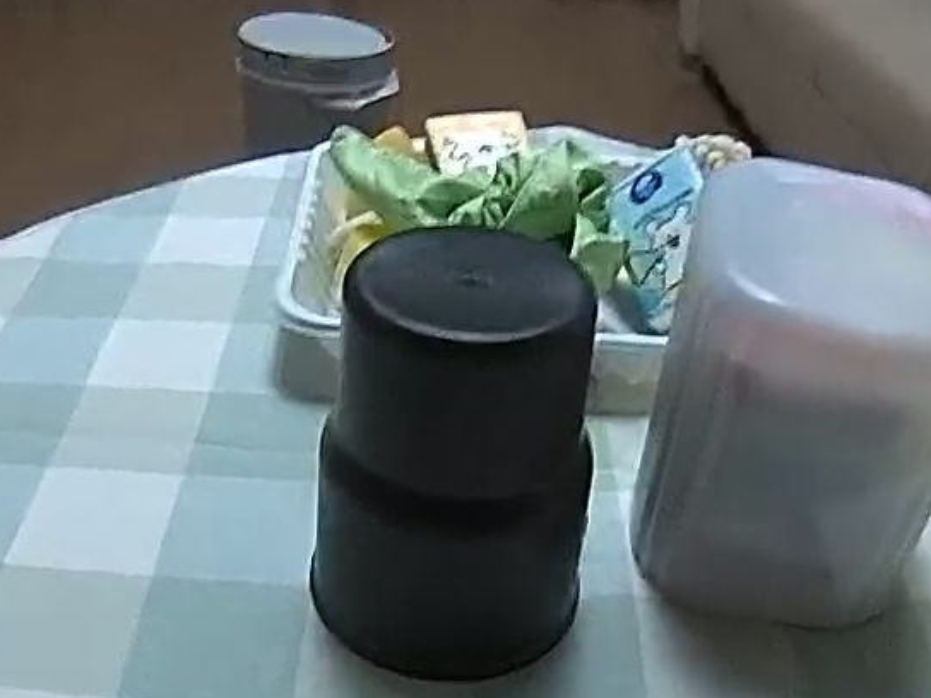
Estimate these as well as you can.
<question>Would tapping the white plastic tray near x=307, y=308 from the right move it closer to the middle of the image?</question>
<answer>no</answer>
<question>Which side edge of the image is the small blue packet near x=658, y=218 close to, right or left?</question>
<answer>right</answer>
